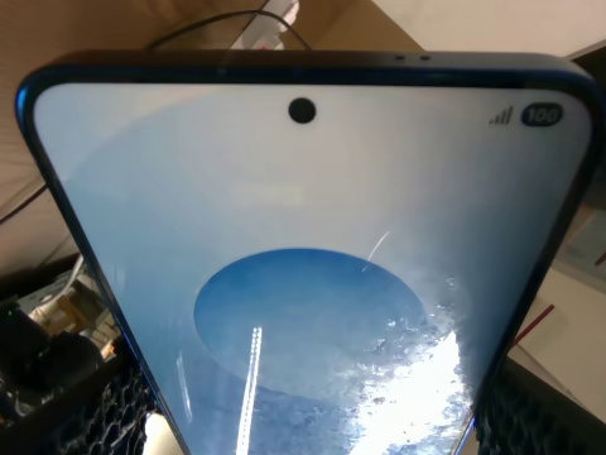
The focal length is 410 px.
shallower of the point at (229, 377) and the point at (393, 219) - the point at (393, 219)
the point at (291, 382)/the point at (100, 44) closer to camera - the point at (291, 382)
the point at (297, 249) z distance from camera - 2.6in
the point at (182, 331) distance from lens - 3.0in
